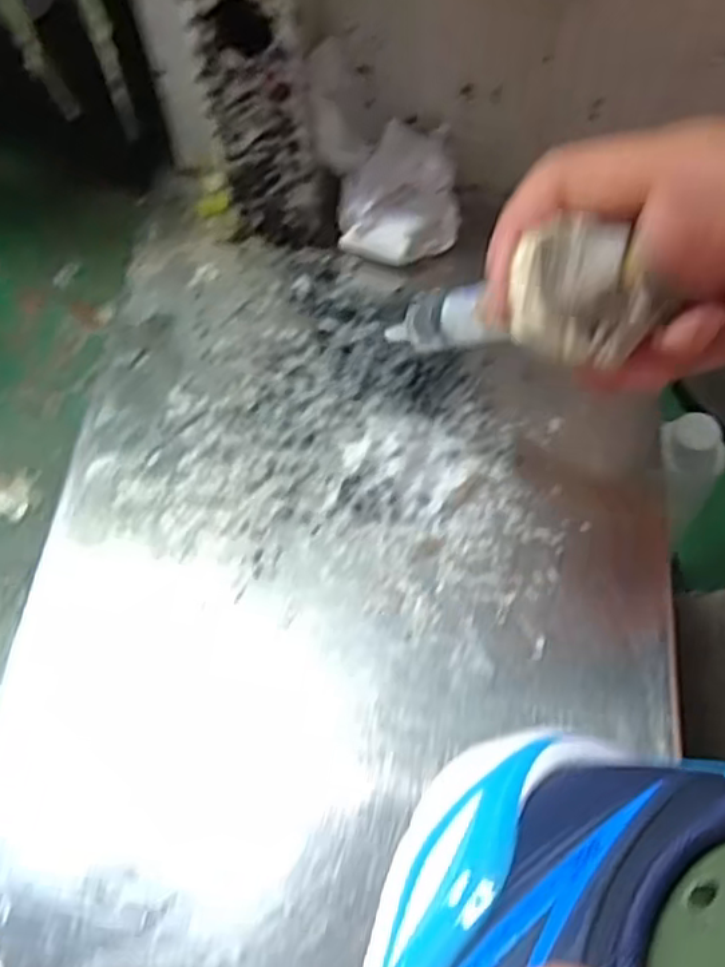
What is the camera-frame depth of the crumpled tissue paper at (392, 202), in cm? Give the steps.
Edges: (396, 119), (396, 267)
Actual span across the view: about 6.6 cm
Span in pixels = 267 - 119 = 148 px
Focal length: about 850 px
Depth = focal length * actual span / span in pixels = 850 * 6.6 / 148 = 37.9 cm
